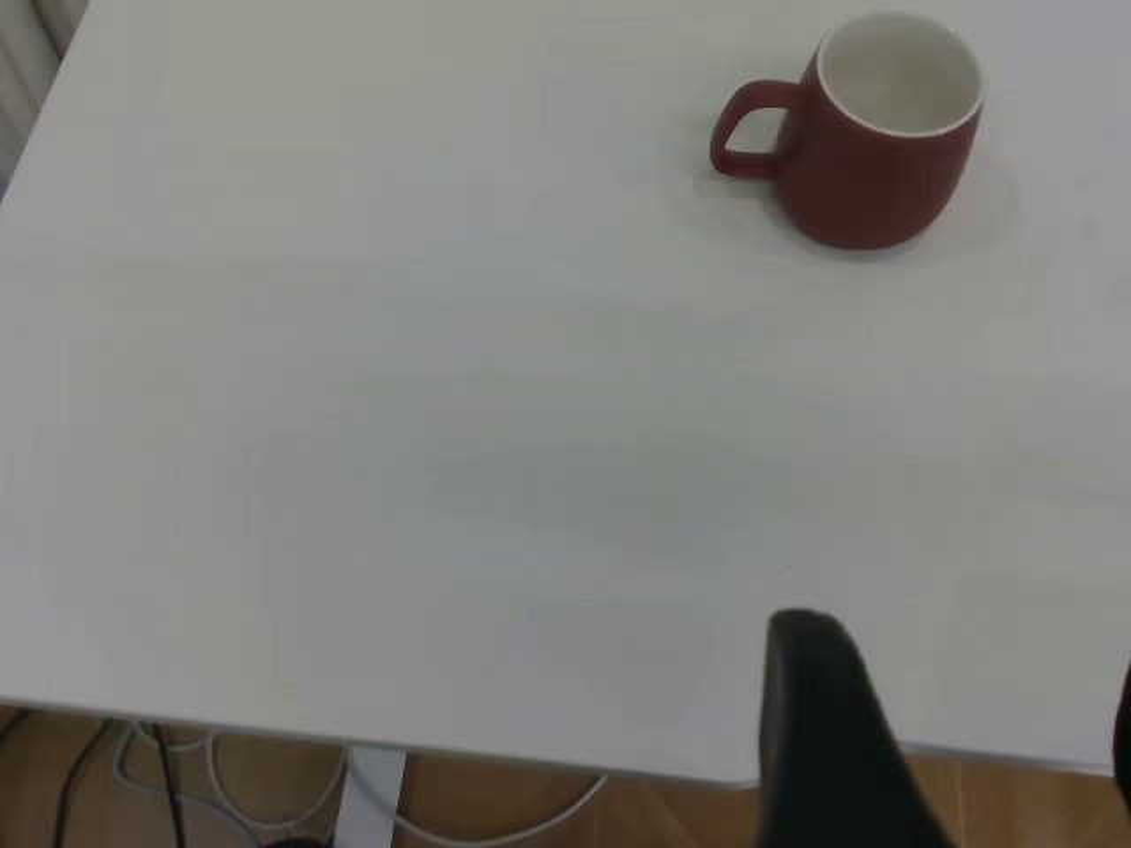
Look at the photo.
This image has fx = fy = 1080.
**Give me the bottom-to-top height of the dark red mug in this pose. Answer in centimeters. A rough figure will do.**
It stands 9 centimeters high.

